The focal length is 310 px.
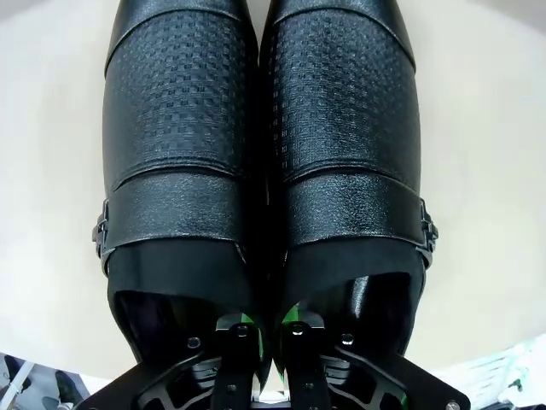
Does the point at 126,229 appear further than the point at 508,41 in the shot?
No

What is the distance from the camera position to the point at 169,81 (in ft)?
0.36

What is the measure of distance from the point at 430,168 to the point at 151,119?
0.17 metres

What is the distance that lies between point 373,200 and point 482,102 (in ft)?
0.49

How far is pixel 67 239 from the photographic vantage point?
194mm

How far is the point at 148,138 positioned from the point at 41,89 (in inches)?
5.27

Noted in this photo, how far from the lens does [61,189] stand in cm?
18.2

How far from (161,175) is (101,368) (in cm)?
24.7

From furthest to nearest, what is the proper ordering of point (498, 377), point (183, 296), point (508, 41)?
point (498, 377) > point (508, 41) > point (183, 296)

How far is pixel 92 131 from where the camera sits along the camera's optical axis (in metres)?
0.17

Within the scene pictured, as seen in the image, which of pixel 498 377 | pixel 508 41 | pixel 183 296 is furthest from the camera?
pixel 498 377

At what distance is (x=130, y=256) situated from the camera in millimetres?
98

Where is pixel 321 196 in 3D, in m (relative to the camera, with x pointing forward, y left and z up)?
(0.107, -0.017, 0.005)

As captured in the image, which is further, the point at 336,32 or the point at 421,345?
the point at 421,345

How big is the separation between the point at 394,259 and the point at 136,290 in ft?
0.29

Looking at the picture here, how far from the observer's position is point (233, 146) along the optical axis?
112 mm

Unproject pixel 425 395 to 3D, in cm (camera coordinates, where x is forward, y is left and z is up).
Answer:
(6.9, -4.4, -5.3)

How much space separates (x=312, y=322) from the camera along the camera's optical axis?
0.340 ft

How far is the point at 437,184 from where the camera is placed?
19.0cm

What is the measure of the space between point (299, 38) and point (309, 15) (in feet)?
0.04

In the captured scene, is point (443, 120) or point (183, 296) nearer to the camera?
point (183, 296)

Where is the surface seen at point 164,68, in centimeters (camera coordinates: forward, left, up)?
(11.0, 4.3, 5.7)

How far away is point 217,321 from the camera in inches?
4.03
